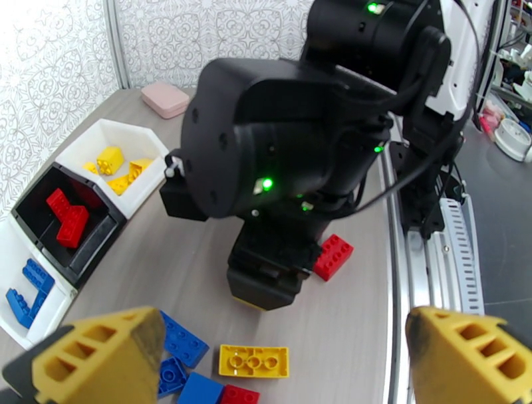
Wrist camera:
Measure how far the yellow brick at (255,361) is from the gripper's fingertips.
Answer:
about 6.8 inches
